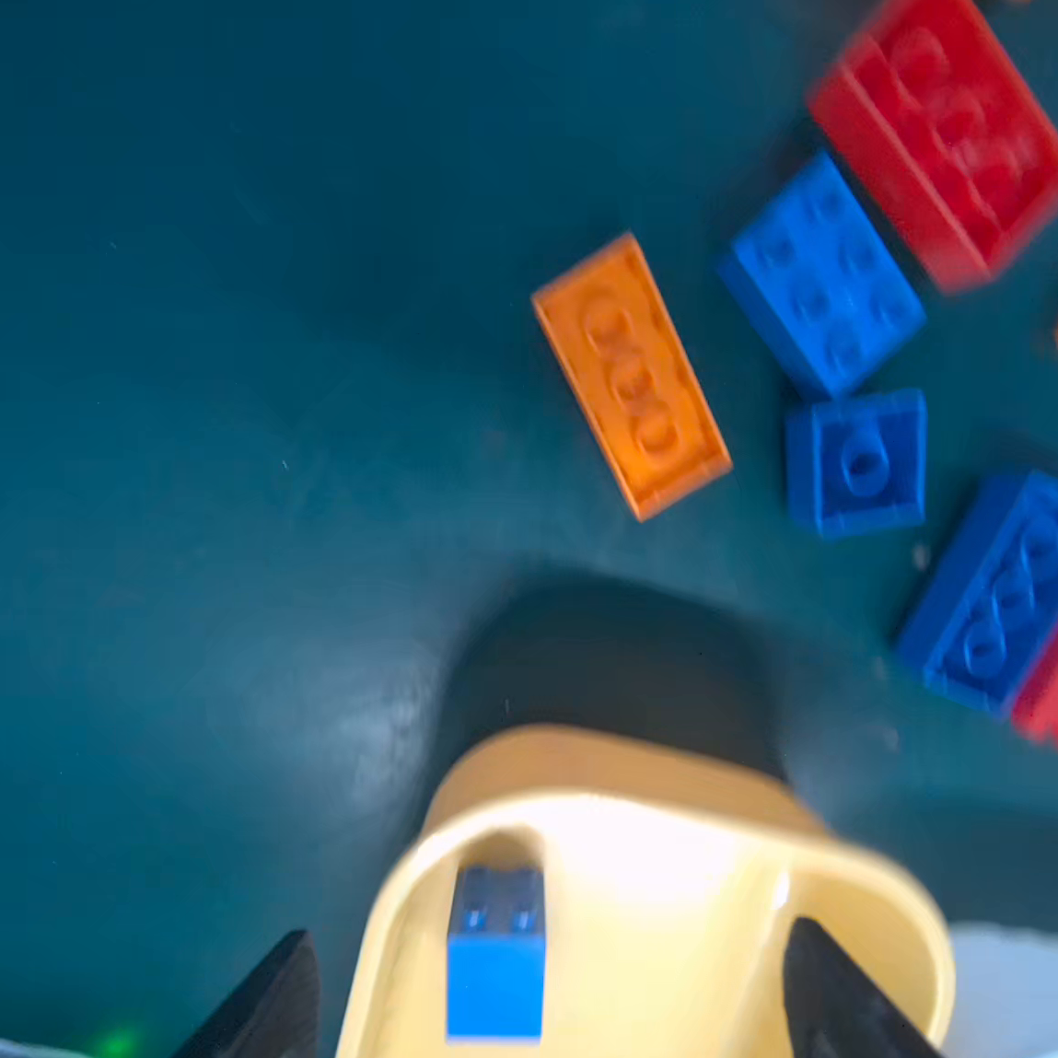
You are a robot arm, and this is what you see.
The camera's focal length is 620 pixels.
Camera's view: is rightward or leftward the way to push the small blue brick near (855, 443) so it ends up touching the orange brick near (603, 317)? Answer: leftward
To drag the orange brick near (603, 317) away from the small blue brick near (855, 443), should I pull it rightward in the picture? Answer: no
